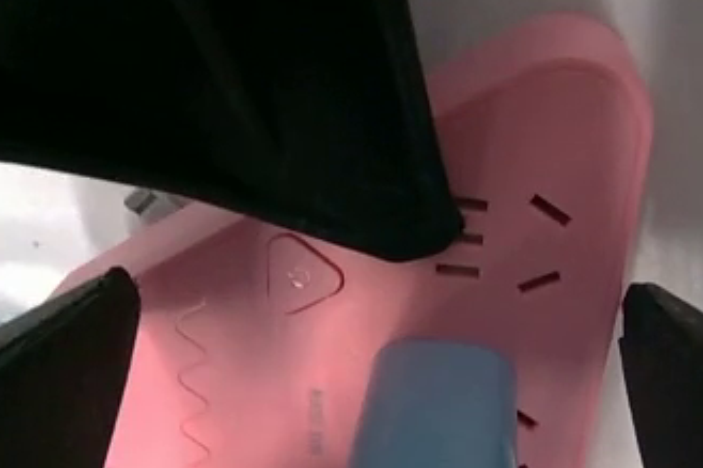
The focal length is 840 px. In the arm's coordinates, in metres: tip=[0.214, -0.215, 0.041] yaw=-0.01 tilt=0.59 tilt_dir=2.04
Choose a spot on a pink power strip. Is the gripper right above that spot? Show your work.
Pink power strip: at (266, 328)
Where the gripper would land: (378, 299)
Gap right in the image ≈ -0.019 m
Gap up in the image ≈ -0.006 m
Image right, in the arm's axes = (cos(yaw), sin(yaw)) = (cos(-0.01), sin(-0.01)) = (1.000, -0.010)
Image up, in the arm's axes = (-sin(yaw), cos(yaw)) = (0.010, 1.000)
Move = gap right × image right + gap up × image up = -0.019 × (1.000, -0.010) + (-0.006) × (0.010, 1.000) = (-0.019, -0.006) m
Target = tip + move = (0.214, -0.215) + (-0.019, -0.006) = (0.195, -0.221) m
Distance to move = √((-0.019)² + (-0.006)²) = 0.01992 m
Lined up (within 0.02 m)? 0.01992 < 0.02, so yes
